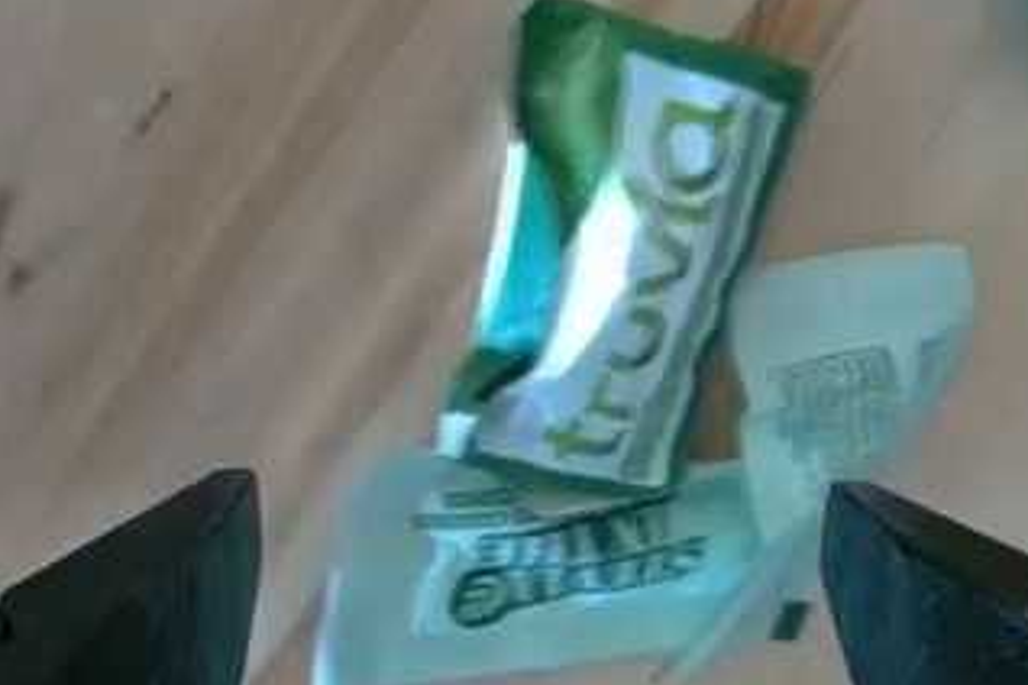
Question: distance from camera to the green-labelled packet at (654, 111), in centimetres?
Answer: Approx. 11.2 centimetres

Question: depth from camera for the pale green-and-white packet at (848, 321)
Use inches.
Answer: Approx. 5.2 inches

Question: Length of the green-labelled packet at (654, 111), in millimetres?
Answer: Approx. 51 millimetres

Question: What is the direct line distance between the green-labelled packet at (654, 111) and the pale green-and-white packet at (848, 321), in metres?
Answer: Approx. 0.041 metres

